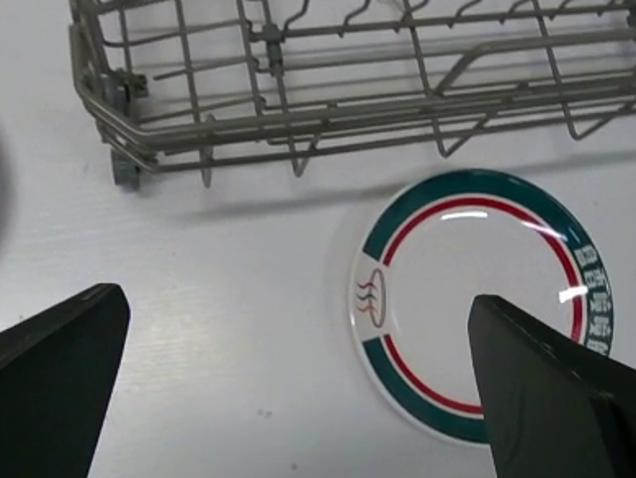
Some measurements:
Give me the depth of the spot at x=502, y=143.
51.1 centimeters

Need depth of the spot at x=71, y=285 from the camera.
43.3 centimeters

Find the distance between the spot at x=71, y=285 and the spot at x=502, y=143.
34.1 centimeters

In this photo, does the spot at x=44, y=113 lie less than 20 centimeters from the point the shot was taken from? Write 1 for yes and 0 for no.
0

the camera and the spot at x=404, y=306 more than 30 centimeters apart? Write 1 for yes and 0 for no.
1

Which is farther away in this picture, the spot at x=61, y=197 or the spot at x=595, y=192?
the spot at x=595, y=192

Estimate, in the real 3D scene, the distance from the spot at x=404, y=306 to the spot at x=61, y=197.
25.3 centimeters

